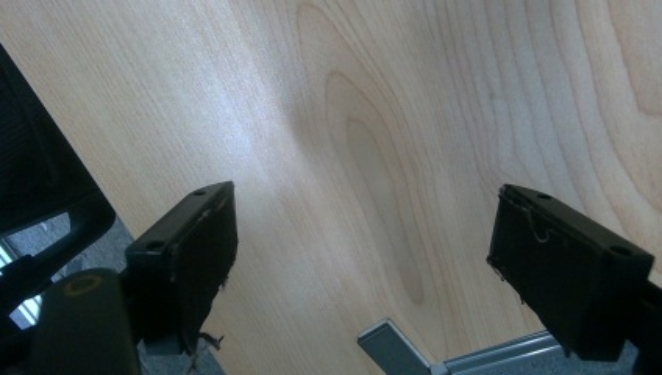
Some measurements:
- What's the distance from my viewpoint to pixel (412, 50)?
- About 14.1 cm.
- Please verify whether the lens is less than 7 cm from pixel (375, 74).
- no
- Is pixel (220, 132) at less than 8 cm from the camera?
- no
- distance camera pixel (32, 36)
- Roughly 14.1 cm.
- Guess how far pixel (99, 205) is from the lens.
- Somewhere near 39.7 cm.
- Which one's nearer, pixel (544, 260) or pixel (333, 50)?
- Pixel (544, 260).
